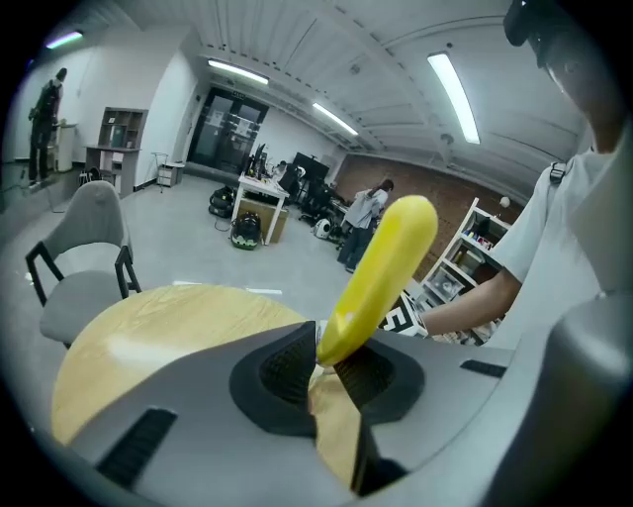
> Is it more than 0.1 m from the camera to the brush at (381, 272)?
no
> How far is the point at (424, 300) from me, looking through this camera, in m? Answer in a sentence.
The distance from the camera to the point at (424, 300) is 2.06 m.
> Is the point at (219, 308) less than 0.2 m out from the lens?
no
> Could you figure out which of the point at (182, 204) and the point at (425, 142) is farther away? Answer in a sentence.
Between the point at (182, 204) and the point at (425, 142), the greater distance from the camera belongs to the point at (425, 142).
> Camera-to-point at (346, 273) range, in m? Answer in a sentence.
In camera coordinates, the point at (346, 273) has a depth of 2.48 m.
